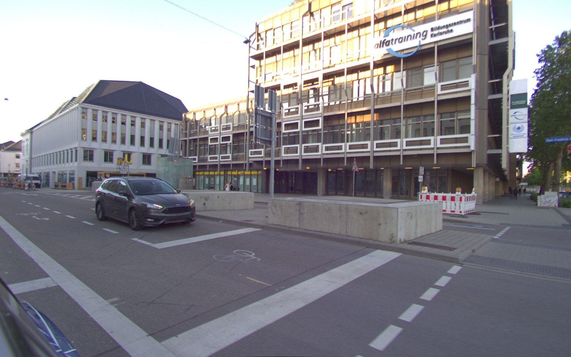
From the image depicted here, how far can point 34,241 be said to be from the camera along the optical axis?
6767 millimetres

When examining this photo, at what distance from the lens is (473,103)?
20235mm

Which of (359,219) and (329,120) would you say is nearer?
(359,219)

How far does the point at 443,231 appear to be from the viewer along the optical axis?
846 cm

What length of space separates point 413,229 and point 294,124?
26.4 meters

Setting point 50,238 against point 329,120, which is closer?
point 50,238

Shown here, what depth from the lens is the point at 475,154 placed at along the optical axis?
2120cm

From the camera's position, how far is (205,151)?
49056 millimetres

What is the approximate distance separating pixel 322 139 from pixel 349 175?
8664 millimetres

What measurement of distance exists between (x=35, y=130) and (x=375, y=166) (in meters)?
78.9

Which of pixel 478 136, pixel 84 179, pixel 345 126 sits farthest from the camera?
pixel 84 179

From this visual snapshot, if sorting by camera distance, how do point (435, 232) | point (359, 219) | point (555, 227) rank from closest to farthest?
point (359, 219) → point (435, 232) → point (555, 227)

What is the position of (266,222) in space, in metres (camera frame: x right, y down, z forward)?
(-0.45, 1.34, 8.94)

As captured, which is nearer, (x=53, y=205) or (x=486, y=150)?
(x=53, y=205)

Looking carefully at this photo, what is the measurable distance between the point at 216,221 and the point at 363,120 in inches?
839

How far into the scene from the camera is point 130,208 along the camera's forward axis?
8.50 m

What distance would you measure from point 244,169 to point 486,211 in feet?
89.9

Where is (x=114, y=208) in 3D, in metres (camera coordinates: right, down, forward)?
(-5.10, 0.93, 9.05)

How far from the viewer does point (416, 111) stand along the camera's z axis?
2470 cm

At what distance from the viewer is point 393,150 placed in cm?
2574

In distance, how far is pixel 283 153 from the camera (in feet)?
105

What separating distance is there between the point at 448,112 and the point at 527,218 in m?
11.3

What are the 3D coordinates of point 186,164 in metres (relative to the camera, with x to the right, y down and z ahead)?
(-11.14, -1.52, 34.77)
